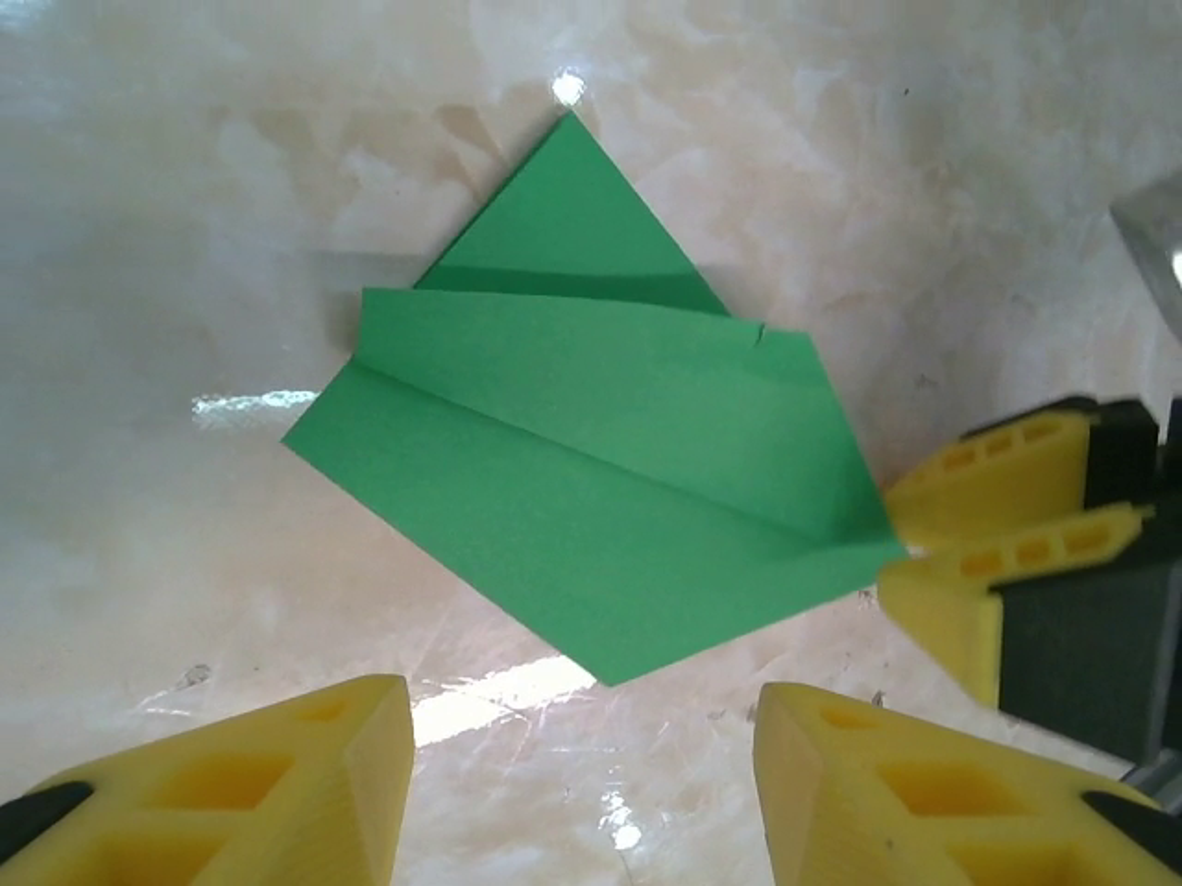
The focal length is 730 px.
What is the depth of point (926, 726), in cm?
7.7
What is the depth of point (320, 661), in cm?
14.7
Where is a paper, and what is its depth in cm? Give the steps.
Position in the image: (621, 456)
Endpoints: (477, 589), (732, 319)
Apparent size = √((732 - 477)² + (589 - 319)²) = 371 px
Real size ≈ 9.3 cm
Depth = focal length · real size / apparent size = 730 · 9.3 / 371 = 18.3 cm
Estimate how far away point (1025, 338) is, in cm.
28.5
